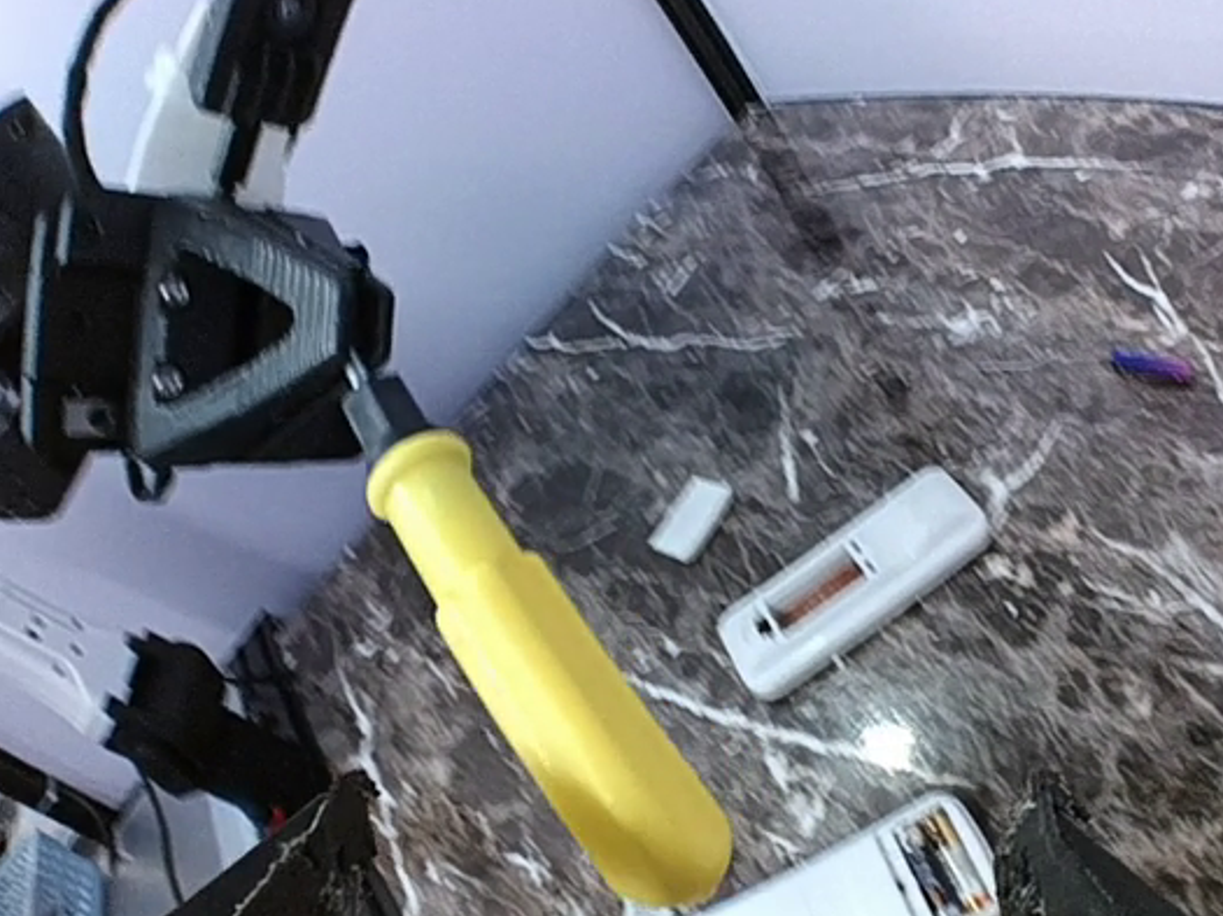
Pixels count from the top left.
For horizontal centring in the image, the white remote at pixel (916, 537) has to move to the left.
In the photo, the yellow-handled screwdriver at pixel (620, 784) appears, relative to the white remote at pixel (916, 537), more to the left.
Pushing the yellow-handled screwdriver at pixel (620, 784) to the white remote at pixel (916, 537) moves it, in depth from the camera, farther
